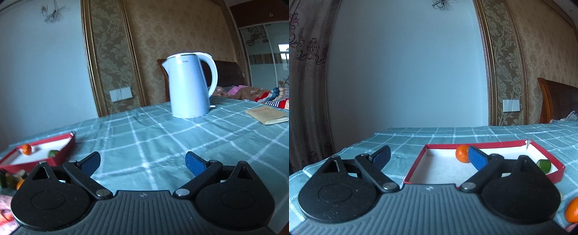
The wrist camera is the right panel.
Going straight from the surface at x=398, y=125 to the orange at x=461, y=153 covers 68.1 centimeters.
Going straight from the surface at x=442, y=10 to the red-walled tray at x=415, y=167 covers 114.7 centimeters.
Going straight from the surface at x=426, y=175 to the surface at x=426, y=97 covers 70.0 centimeters.
